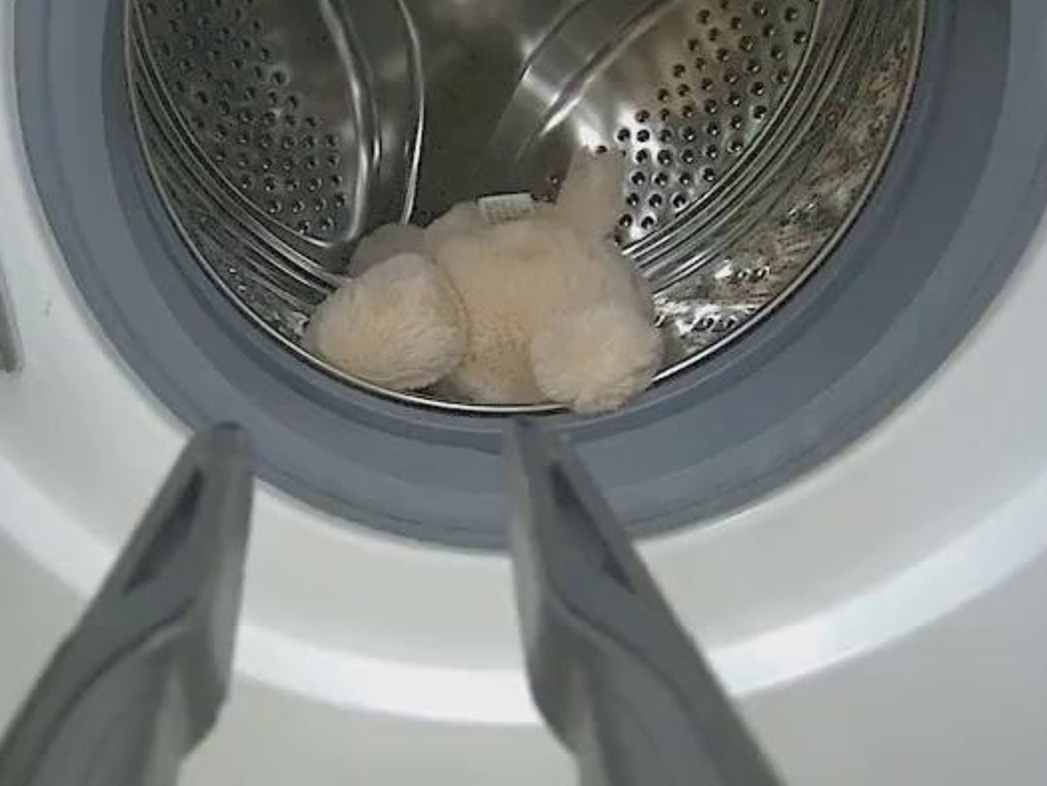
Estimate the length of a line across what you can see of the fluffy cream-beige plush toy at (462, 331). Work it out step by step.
Real size ≈ 15.5 cm
Endpoints: (348, 374), (634, 267)
Apparent size = √((634 - 348)² + (374 - 267)²) = 305 px
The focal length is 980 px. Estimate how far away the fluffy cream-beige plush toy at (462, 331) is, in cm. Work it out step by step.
Depth = focal length · real size / apparent size = 980 · 15.5 / 305 = 49.8 cm
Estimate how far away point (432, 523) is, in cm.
40.4
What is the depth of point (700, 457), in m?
0.387
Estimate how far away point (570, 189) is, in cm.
51.8
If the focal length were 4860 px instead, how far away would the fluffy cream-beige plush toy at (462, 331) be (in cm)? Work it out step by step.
Depth = focal length · real size / apparent size = 4860 · 15.5 / 305 = 247.0 cm
